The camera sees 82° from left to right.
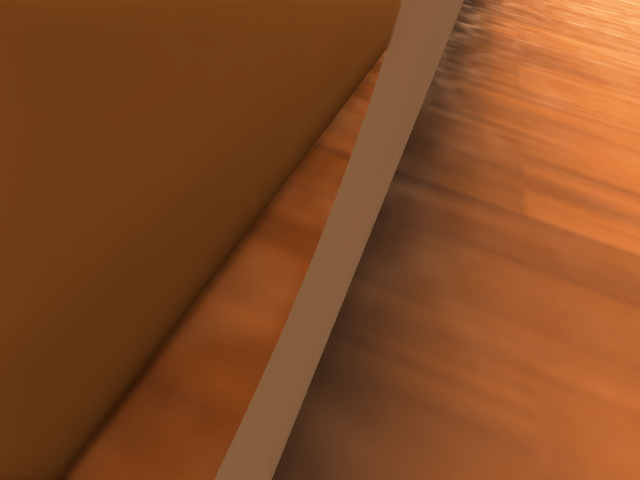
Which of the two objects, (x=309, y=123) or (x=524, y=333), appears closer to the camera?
(x=524, y=333)

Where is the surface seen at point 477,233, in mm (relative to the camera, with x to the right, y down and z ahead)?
(128, -5, 296)

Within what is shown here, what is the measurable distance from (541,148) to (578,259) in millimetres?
174

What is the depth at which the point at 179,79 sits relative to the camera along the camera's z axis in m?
0.128

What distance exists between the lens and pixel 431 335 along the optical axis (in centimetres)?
22.4

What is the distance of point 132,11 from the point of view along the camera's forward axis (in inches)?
3.92

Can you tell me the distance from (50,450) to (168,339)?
68mm

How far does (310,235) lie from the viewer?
265 mm

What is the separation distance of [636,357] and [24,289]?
0.325 m

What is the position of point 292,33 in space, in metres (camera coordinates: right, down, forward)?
(-0.015, -0.116, 0.205)

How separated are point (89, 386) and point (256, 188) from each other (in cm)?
14.2

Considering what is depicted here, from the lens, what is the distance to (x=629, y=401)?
0.216 metres

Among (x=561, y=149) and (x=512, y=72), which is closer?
(x=561, y=149)

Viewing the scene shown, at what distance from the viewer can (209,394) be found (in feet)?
0.594

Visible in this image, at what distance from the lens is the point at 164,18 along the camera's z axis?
111 millimetres

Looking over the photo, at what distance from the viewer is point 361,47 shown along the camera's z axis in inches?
15.08

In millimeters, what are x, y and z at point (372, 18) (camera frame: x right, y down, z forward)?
(55, -231, 382)

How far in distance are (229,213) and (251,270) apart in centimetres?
4.2

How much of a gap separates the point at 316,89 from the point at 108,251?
8.41 inches

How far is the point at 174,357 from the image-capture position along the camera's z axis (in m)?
0.190

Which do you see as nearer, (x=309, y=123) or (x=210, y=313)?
(x=210, y=313)

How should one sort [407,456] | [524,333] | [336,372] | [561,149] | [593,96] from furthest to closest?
[593,96]
[561,149]
[524,333]
[336,372]
[407,456]

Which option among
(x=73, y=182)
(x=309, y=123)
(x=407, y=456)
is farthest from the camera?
(x=309, y=123)
